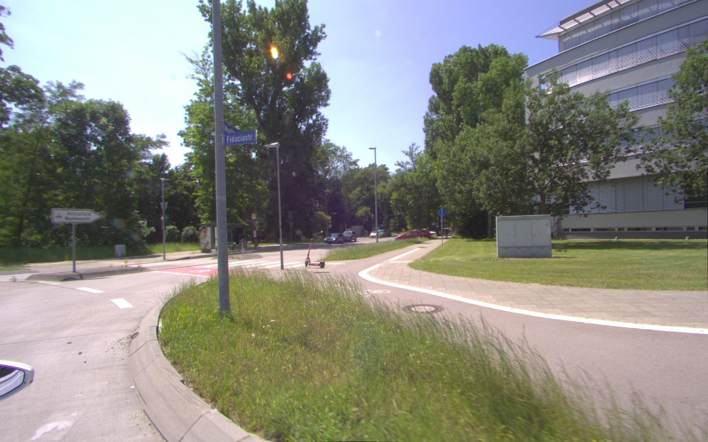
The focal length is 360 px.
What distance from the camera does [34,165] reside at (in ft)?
92.9

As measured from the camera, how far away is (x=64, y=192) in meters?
28.8

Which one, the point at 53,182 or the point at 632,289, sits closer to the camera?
the point at 632,289

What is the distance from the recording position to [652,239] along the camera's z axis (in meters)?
27.4

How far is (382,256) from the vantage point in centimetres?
2022

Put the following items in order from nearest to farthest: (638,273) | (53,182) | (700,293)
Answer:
(700,293) → (638,273) → (53,182)

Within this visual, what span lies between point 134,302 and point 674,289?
1152cm

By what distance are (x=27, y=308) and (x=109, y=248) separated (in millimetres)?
23308

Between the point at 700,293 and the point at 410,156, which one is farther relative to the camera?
the point at 410,156

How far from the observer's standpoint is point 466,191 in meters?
39.4

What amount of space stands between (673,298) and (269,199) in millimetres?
45080

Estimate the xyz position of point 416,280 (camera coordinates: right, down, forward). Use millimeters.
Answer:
(1765, 1424, 10260)

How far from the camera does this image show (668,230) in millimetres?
26820

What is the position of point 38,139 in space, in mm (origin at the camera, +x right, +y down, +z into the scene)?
(-26678, -7181, 30572)

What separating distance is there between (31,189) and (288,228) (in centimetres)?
3089

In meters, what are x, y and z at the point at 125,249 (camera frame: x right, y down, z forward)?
(-17.16, 1.59, 27.10)

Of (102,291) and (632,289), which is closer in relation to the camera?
(632,289)

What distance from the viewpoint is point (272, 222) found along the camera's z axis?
4795 cm

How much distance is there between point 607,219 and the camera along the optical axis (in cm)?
2992

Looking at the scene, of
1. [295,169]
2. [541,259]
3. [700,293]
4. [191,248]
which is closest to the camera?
[700,293]

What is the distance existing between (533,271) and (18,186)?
1550 inches

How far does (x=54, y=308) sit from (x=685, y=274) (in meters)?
14.3

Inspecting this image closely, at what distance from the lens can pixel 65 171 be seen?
30233 millimetres
